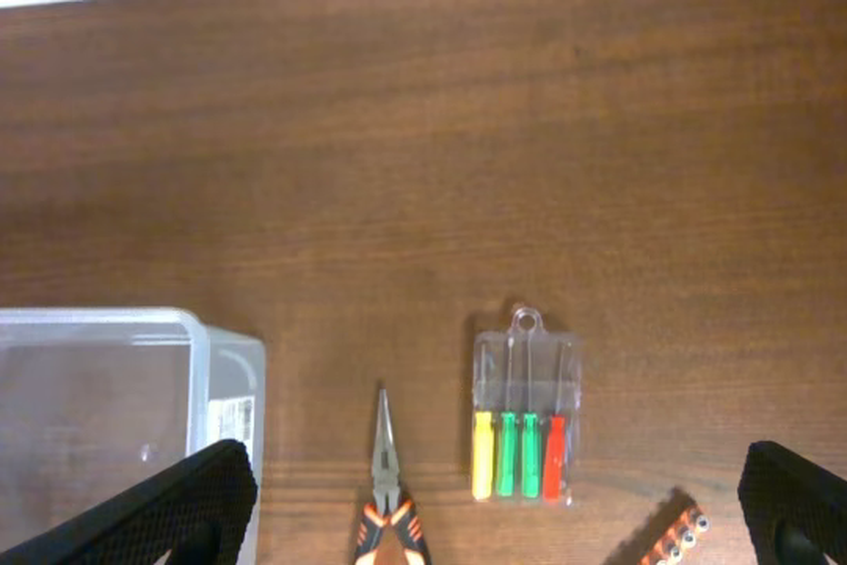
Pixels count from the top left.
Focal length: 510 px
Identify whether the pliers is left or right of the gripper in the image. left
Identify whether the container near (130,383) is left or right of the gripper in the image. left
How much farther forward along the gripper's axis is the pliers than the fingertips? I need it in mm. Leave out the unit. 171
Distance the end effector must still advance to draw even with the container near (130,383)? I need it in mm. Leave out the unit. 233
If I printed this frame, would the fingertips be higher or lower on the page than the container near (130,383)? lower
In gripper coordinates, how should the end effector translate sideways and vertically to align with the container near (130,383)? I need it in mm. 270 to the left; 153 down
